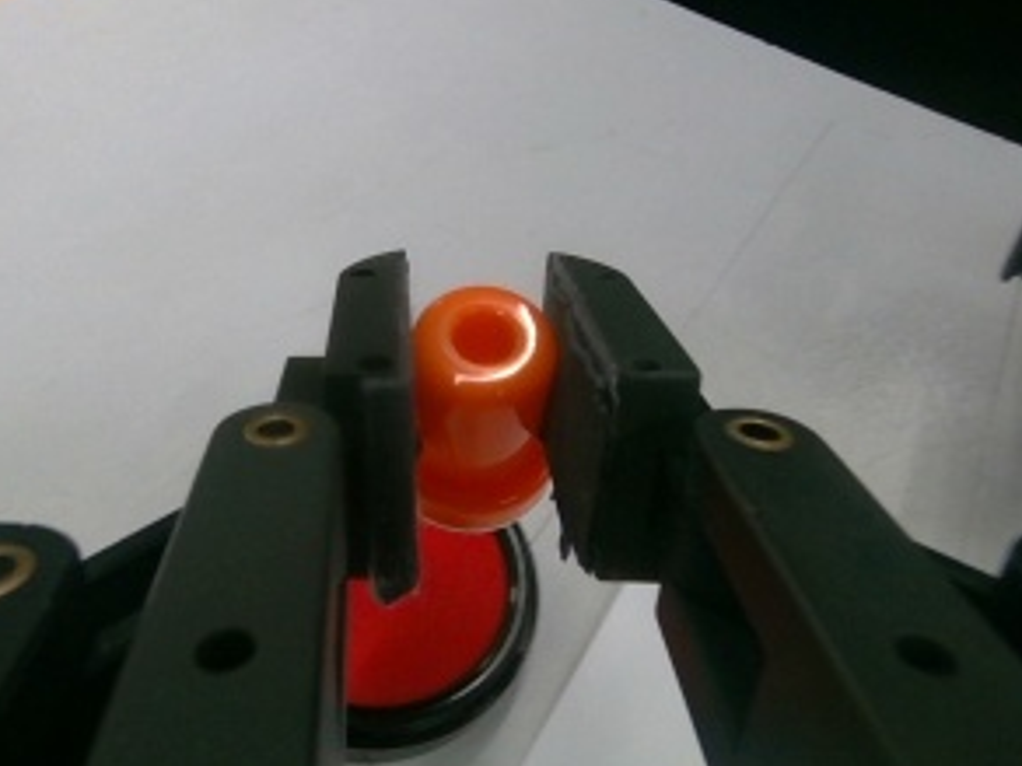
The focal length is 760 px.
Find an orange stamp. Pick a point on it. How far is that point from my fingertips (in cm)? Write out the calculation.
Where the fingertips would meet: pixel (457, 359), depth ≈ 10.8 cm
Orange stamp: pixel (484, 400), depth ≈ 9.5 cm
Ahead = object depth − fingertip depth = 9.5 − 10.8 = -1.3 cm
Right of the fingertips ≈ 0.3 cm
Down from the fingertips ≈ 0.6 cm
Straight-line distance = √(ahead² + right² + down²) = √((-1.3)² + 0.3² + 0.6²) = 1.5 cm
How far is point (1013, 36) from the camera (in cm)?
42.2
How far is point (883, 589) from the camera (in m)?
0.054
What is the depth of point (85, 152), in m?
0.246
